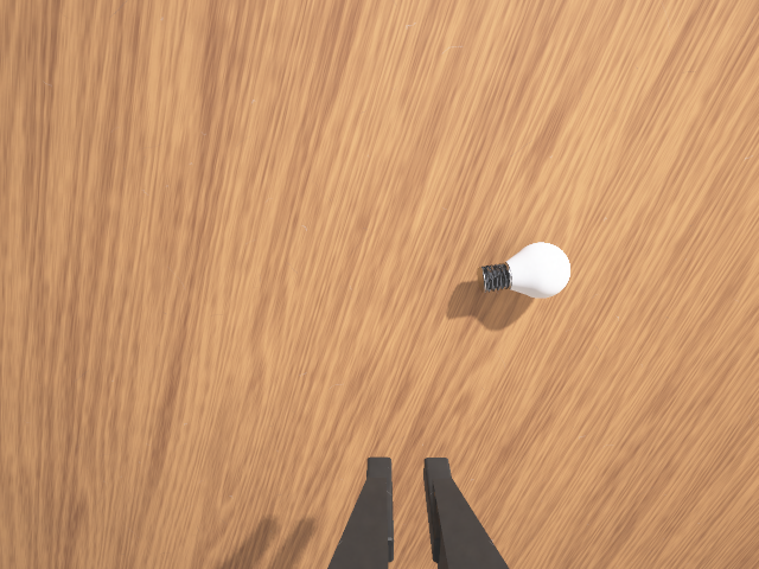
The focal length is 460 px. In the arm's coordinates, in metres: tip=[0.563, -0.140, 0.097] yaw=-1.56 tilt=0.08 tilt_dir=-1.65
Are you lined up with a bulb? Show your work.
Bulb: at (529, 272)
Where the gripper would land: (387, 356)
Gap right in the picture: about 0.057 m
Gap up in the picture: about 0.050 m
Picture right, in the arm's axes = (cos(yaw), sin(yaw)) = (cos(-1.56), sin(-1.56)) = (0.011, -1.000)
Picture up, in the arm's axes = (-sin(yaw), cos(yaw)) = (1.000, 0.011)
Move = gap right * picture right + gap up * picture up = 0.057 * (0.011, -1.000) + 0.050 * (1.000, 0.011) = (0.051, -0.056) m
New position = tip + move = (0.563, -0.140) + (0.051, -0.056) = (0.614, -0.196) m
Length of the move = sqrt(0.051^2 + (-0.056)^2) = 0.076 m
Lined up (within 0.02 m)? 0.076 >= 0.02, so no
